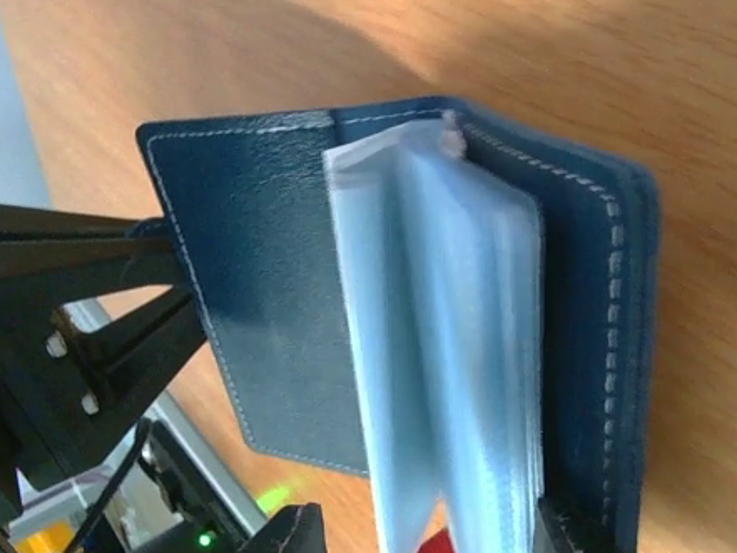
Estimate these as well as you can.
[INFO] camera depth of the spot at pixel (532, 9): 11 centimeters
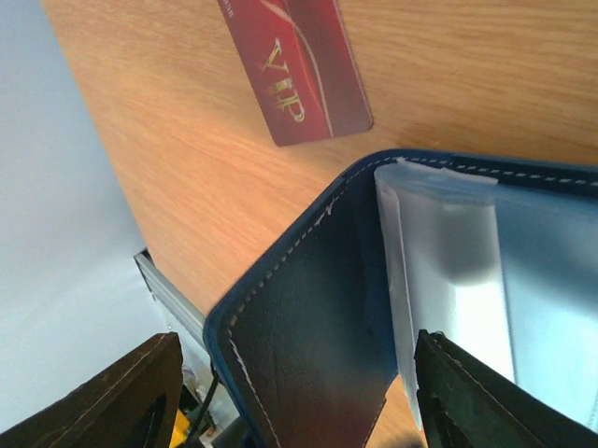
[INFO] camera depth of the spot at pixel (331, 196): 10 centimeters
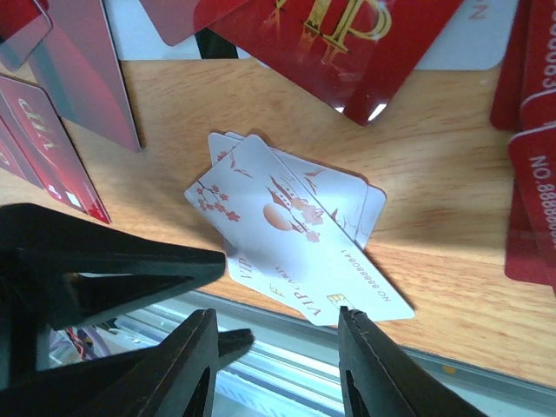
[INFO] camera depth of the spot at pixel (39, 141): 18 centimeters
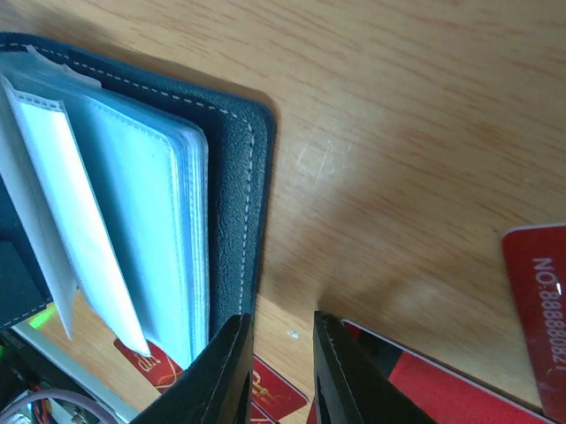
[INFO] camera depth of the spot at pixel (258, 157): 7 centimeters
